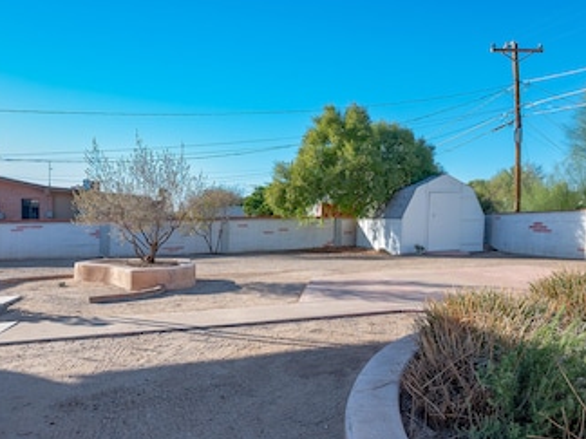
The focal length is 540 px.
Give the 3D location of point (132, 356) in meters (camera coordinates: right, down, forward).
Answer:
(-1.68, 1.48, 5.86)

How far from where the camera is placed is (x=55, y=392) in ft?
15.4

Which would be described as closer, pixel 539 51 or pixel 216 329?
pixel 216 329

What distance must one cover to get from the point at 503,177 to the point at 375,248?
1351 centimetres

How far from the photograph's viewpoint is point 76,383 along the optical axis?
4.94 metres

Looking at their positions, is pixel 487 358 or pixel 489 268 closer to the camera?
pixel 487 358

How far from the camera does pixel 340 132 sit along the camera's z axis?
2683cm

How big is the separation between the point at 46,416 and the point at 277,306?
17.0 feet

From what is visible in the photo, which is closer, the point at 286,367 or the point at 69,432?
the point at 69,432

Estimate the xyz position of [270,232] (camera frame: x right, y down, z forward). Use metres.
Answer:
(-1.08, 0.74, 28.73)

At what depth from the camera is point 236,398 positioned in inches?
171

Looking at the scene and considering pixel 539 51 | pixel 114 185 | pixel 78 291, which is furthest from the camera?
pixel 539 51

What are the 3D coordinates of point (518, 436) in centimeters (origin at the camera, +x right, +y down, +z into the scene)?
(105, 101, 233)

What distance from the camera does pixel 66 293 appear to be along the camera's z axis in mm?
11777

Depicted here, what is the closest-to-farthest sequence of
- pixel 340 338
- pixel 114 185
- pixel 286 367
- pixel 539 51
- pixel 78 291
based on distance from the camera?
pixel 286 367, pixel 340 338, pixel 78 291, pixel 114 185, pixel 539 51

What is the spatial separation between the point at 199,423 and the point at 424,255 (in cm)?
2186

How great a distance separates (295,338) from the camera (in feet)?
21.2

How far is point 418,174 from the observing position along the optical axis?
2807 centimetres

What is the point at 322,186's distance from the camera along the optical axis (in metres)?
27.0

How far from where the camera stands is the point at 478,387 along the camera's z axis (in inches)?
113

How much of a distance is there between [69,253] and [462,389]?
24860 millimetres

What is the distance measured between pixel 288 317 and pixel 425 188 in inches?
760

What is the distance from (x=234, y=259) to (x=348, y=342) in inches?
670
